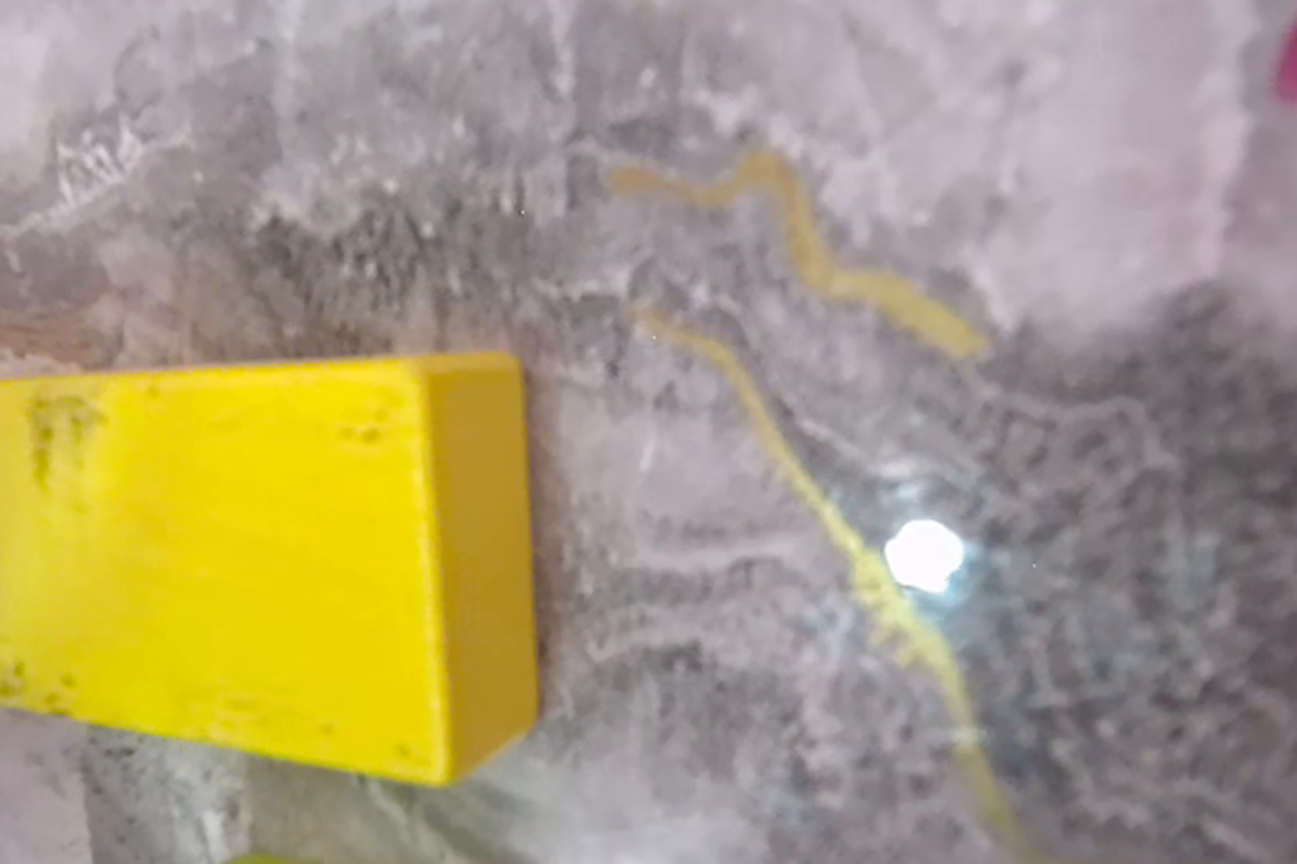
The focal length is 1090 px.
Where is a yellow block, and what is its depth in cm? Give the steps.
Location: (212, 555)
Endpoints: (135, 374), (153, 732)
Size in the image = √((153 − 135)² + (732 − 374)²) = 358 px
Real size ≈ 2.8 cm
Distance = focal length × real size ÷ size in the image = 1090 × 2.8 ÷ 358 = 8.5 cm
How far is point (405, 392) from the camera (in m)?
0.074
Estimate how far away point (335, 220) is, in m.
0.092
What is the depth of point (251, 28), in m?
0.093
